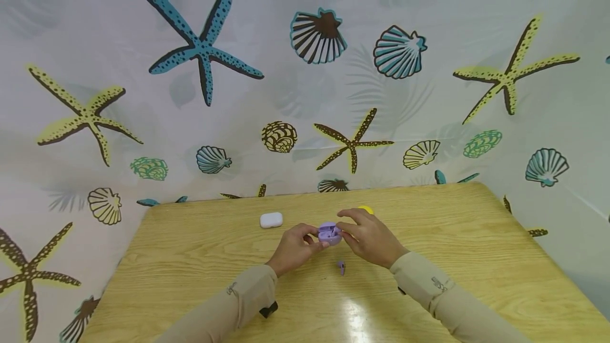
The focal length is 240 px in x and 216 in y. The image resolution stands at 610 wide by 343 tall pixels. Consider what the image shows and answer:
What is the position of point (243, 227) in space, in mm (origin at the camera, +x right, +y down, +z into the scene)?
(-158, 166, 630)

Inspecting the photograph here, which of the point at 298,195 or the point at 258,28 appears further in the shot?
the point at 298,195

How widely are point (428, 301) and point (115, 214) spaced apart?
0.671m

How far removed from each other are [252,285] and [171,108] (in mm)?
405

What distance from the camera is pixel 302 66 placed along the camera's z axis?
433 millimetres

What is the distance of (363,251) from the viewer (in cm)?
41.0

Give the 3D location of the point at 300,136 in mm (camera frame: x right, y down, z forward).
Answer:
(-7, -88, 558)

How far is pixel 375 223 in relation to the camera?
416mm

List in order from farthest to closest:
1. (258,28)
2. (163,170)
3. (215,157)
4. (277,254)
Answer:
(163,170)
(215,157)
(277,254)
(258,28)

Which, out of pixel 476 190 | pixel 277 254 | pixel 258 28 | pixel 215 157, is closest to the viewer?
pixel 258 28

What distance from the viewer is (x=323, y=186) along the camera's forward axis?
69.2 centimetres

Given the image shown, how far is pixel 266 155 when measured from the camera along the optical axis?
59.3cm

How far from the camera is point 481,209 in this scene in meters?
0.642

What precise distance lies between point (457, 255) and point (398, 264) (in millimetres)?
273

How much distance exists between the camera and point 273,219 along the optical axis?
631 mm

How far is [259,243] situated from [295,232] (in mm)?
170

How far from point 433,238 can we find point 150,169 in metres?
0.733

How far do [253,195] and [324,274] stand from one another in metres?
0.317

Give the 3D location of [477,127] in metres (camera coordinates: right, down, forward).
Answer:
(0.410, -0.113, 0.565)

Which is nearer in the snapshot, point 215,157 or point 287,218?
point 215,157

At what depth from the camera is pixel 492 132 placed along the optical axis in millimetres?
578

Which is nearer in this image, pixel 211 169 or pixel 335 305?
pixel 335 305

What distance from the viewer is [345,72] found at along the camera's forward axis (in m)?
0.449
